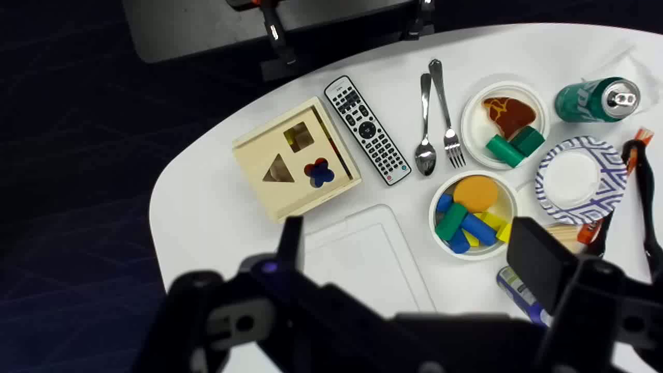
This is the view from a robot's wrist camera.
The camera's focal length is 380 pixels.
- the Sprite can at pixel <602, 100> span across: 6.0 centimetres
